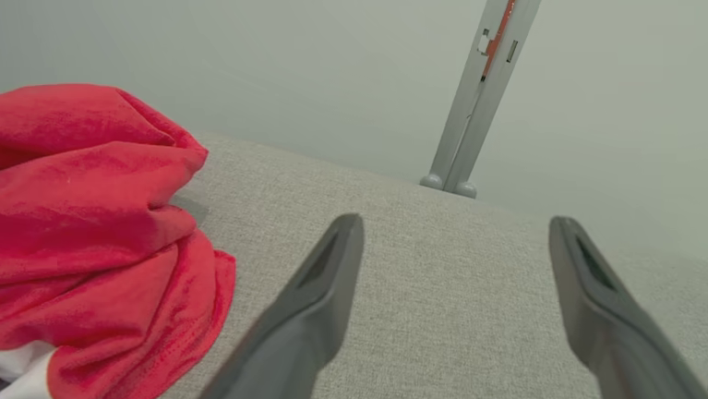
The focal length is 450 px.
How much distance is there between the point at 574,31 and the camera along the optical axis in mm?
657

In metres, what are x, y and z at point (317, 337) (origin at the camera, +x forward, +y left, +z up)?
(0.081, 0.006, -0.024)

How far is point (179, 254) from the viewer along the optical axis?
27.7 cm

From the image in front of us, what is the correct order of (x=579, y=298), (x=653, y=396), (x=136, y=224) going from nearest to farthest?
1. (x=653, y=396)
2. (x=579, y=298)
3. (x=136, y=224)

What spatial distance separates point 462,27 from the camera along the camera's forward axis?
675 mm

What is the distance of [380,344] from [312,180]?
0.656ft

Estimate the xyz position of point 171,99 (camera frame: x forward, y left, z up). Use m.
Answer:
(0.782, 0.285, 0.161)

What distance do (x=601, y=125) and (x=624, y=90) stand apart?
6.7 centimetres

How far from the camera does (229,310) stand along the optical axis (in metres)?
0.276

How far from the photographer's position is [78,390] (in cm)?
19.5

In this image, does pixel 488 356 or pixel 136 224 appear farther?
pixel 488 356

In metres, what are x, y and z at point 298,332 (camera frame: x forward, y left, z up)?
(0.077, 0.009, -0.022)

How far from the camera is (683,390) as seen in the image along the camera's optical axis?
0.181 ft

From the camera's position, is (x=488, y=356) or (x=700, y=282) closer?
(x=488, y=356)

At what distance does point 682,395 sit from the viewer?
54mm

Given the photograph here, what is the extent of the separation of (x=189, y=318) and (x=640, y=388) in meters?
0.231

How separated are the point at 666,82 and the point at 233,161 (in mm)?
695

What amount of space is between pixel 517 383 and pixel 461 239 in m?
0.150

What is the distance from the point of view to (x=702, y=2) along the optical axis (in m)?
0.608

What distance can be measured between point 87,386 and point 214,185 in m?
0.206

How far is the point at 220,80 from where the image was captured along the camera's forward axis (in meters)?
0.759

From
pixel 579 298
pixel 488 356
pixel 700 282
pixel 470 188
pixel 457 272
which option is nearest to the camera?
pixel 579 298

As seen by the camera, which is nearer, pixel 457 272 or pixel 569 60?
pixel 457 272
